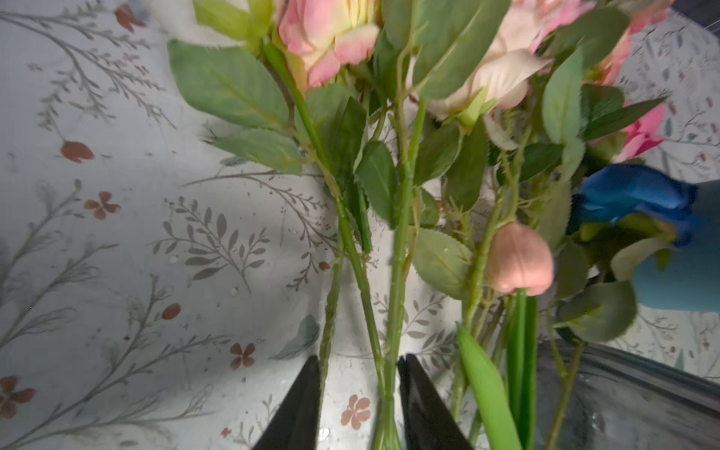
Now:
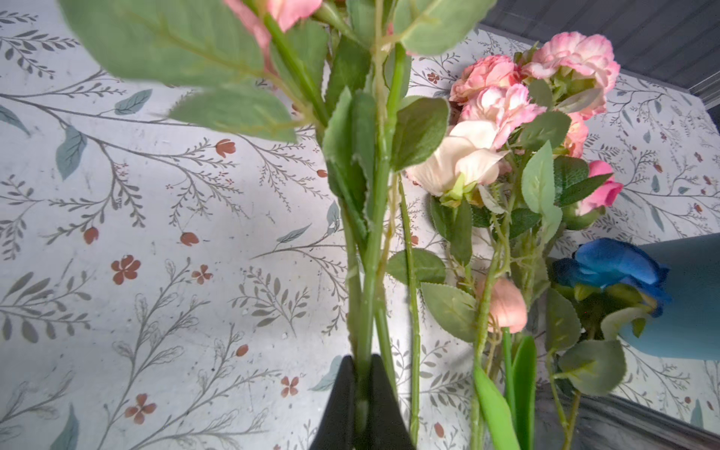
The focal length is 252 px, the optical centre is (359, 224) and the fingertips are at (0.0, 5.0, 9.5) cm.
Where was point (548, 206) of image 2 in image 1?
[571, 137]
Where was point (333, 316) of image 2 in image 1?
[302, 266]
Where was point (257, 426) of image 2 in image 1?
[196, 408]
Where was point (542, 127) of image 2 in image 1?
[584, 33]
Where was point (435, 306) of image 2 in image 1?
[421, 256]
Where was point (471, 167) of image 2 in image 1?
[495, 79]
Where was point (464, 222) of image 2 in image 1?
[473, 156]
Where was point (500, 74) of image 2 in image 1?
out of view
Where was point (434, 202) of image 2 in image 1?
[434, 128]
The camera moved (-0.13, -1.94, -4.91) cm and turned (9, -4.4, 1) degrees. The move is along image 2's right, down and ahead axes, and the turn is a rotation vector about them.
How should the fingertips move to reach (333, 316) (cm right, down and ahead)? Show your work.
In image 1: (302, 266)
Lens distortion: small
Without the rotation = (302, 266) rotated by (-9, 4.4, -1) degrees = (321, 308)
Shift in x = 321 − 333 = -12 px
Pixels from centre = 321 − 359 = -38 px
Depth = (focal length × move right − pixels from centre × move ahead) / shift = (252 × (-0.13) − (-38) × (-4.91)) / (-12) = (-32.76 − 186.58) / (-12) = -219.34 / (-12) = 18.3 cm
Right of the camera ≈ -1.9 cm
Down from the camera ≈ 6.2 cm
Offset = (right, down, depth) − fingertips = (-1.9, 6.2, 18.3) − (0.0, 5.0, 9.5) = (-1.9, 1.2, 8.8) cm
Between the fingers? no
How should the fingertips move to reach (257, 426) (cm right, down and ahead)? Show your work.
In image 1: (196, 408)
Lens distortion: small
Without the rotation = (196, 408) rotated by (-9, 4.4, -1) degrees = (206, 469)
Shift in x = 206 − 257 = -51 px
Pixels from centre = 206 − 359 = -153 px
Depth = (focal length × move right − pixels from centre × move ahead) / shift = (252 × (-0.13) − (-153) × (-4.91)) / (-51) = (-32.76 − 751.23) / (-51) = -783.99 / (-51) = 15.4 cm
Right of the camera ≈ -6.3 cm
Down from the camera ≈ 11.6 cm
Offset = (right, down, depth) − fingertips = (-6.3, 11.6, 15.4) − (0.0, 5.0, 9.5) = (-6.3, 6.6, 5.9) cm
Between the fingers? no
